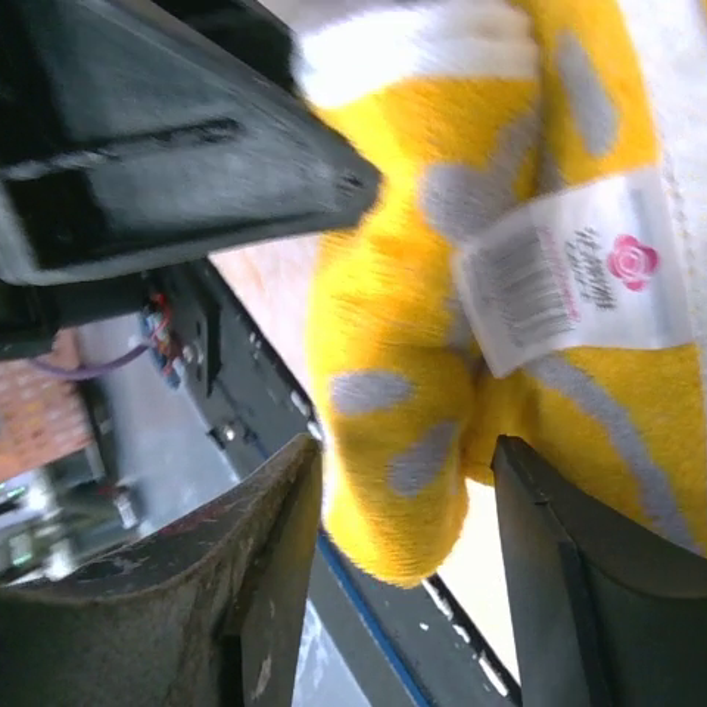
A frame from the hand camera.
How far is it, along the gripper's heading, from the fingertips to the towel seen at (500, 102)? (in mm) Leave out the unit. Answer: 24
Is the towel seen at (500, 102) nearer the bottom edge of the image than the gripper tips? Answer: no
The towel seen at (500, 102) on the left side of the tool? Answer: no
